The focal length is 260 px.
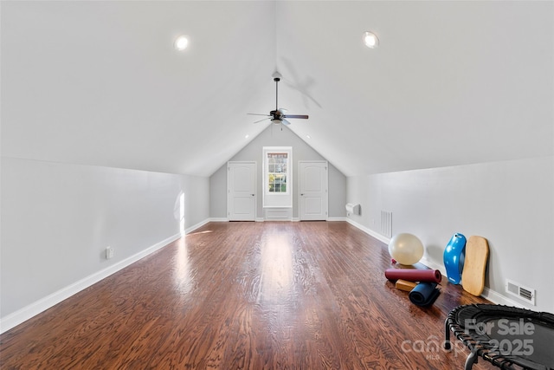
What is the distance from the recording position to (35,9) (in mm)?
1462

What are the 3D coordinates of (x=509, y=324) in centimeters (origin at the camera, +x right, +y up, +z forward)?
(132, -79, 147)

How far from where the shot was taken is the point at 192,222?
7.11m

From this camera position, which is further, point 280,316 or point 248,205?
point 248,205

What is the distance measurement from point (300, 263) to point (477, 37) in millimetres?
3369

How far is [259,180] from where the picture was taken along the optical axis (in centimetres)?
873

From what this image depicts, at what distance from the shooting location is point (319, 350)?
1926 mm

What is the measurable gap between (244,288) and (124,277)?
1.68 meters

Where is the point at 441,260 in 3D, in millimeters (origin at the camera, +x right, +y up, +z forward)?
(2259, -1037, 3562)

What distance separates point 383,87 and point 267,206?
6.35m

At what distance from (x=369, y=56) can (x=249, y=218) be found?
6.87 meters

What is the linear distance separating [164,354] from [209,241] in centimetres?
389

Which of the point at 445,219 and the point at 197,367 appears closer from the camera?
the point at 197,367

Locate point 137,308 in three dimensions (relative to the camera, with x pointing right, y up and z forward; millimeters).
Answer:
(-1397, -1237, 2584)

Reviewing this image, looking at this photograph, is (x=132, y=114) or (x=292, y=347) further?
(x=132, y=114)

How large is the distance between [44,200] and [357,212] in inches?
266

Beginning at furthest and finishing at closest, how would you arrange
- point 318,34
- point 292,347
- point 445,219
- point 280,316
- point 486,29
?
point 445,219 > point 318,34 > point 280,316 > point 292,347 > point 486,29

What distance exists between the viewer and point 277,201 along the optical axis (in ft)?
29.3

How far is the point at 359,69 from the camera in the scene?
115 inches

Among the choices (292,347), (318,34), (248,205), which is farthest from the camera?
(248,205)

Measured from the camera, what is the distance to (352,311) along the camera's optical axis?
2.51 m

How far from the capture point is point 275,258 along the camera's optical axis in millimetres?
4363

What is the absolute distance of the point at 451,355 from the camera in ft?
6.07
